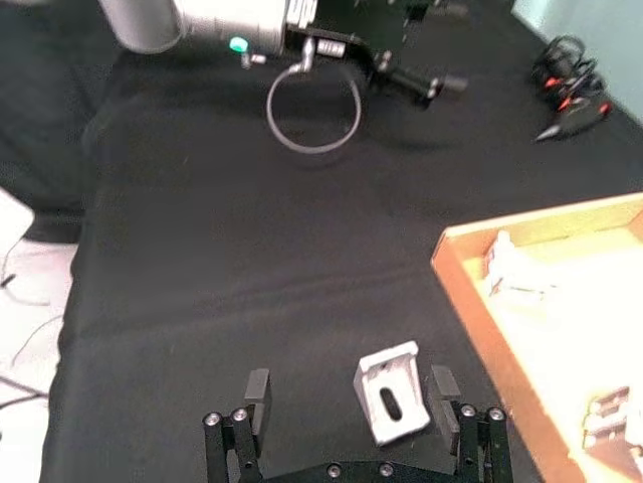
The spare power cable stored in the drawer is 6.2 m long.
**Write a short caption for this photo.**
Robot gripper reaching for a metal bracket

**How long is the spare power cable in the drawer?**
6.2 m

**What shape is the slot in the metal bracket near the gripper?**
The slot is a long oval with rounded ends.

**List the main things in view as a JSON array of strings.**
["black gripper", "silver metal bracket", "open cardboard box", "metal parts in the box", "robot arm", "grey cable", "black tool with orange accents and a cord", "black cloth"]

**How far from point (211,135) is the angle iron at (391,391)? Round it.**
0.29 metres

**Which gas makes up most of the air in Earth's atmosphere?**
Nitrogen

